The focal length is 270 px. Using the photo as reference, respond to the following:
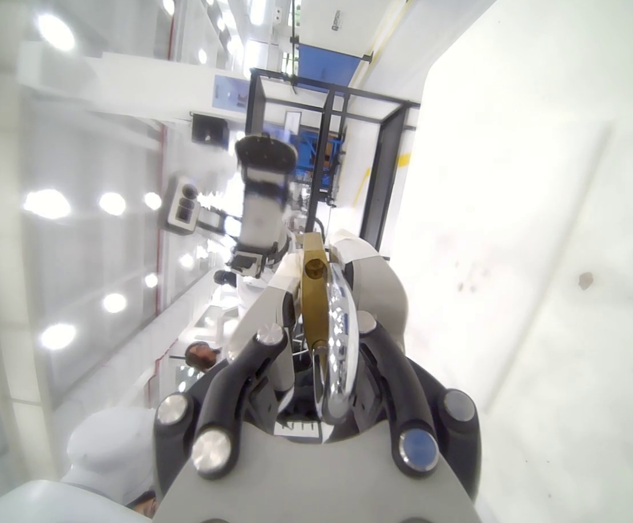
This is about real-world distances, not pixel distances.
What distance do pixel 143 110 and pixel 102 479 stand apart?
4.468 meters

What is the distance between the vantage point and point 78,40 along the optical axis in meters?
2.909

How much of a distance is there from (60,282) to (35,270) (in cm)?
37.9

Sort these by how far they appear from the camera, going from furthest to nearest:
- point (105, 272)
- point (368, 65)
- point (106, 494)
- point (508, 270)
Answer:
1. point (368, 65)
2. point (105, 272)
3. point (106, 494)
4. point (508, 270)

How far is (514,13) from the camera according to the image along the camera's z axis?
308 millimetres

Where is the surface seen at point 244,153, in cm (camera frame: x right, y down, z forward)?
(-6.8, -10.3, 26.6)

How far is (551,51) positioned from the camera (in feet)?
0.822

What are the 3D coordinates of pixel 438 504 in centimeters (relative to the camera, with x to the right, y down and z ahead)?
(2.4, 4.8, 5.0)

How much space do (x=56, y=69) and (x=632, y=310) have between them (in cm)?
445.3

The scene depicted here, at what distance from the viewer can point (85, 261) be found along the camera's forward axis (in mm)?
3675

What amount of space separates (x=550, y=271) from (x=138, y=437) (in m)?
0.574

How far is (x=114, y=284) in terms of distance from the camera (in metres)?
4.258

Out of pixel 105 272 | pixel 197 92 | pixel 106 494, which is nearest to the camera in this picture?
pixel 106 494

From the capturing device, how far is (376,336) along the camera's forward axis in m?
0.086

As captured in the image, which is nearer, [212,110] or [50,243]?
[50,243]

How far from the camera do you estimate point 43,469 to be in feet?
9.759

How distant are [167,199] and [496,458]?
0.437 m

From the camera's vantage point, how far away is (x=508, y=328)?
26.8cm

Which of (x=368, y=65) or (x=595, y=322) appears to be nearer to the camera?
(x=595, y=322)

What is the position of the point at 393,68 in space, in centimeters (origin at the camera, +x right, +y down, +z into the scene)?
(92.7, -230.6, 318.5)

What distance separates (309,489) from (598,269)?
10.26 inches

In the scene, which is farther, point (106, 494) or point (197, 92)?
point (197, 92)

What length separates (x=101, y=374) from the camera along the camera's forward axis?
13.214ft
